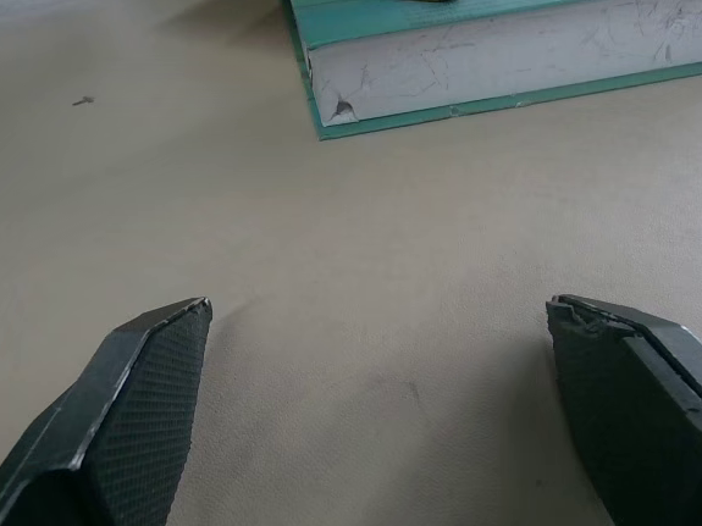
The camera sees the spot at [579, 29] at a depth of 5.8 in.
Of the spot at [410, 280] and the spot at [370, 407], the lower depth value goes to the spot at [370, 407].
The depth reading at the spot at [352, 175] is 5.8 in.
